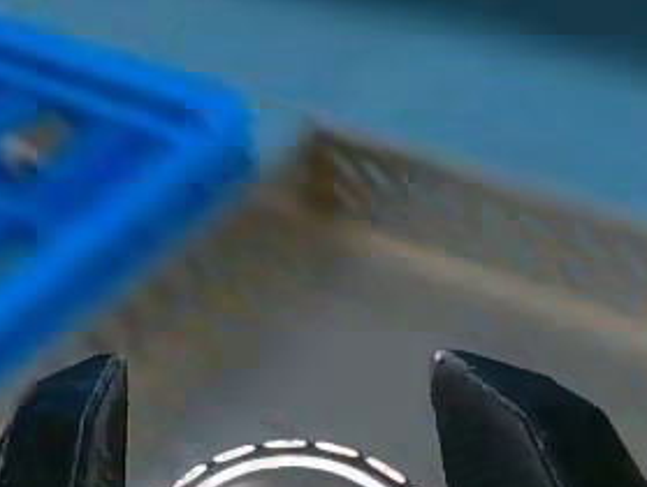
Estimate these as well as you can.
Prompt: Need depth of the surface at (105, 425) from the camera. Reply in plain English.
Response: Seen from the camera, the surface at (105, 425) lies at a depth of 8.2 centimeters.

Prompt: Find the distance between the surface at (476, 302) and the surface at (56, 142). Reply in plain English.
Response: The surface at (56, 142) lies at a distance from the surface at (476, 302) of about 15.8 centimeters.

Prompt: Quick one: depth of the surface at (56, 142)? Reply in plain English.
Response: In camera coordinates, the surface at (56, 142) has a depth of 32.8 centimeters.

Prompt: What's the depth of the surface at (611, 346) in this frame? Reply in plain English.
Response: The surface at (611, 346) appears at a camera distance of 28.5 centimeters.

